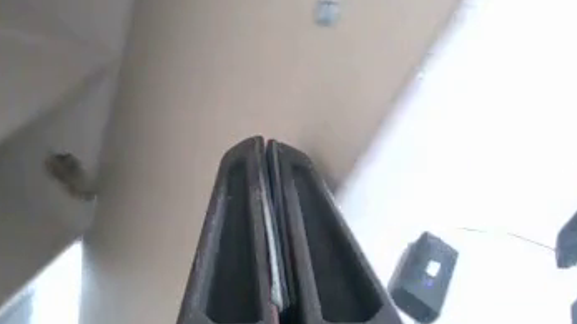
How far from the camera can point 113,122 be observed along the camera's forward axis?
22.72 inches

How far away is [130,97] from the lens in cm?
51.8

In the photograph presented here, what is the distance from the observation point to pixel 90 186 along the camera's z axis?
646mm

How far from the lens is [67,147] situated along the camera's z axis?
2.065 ft
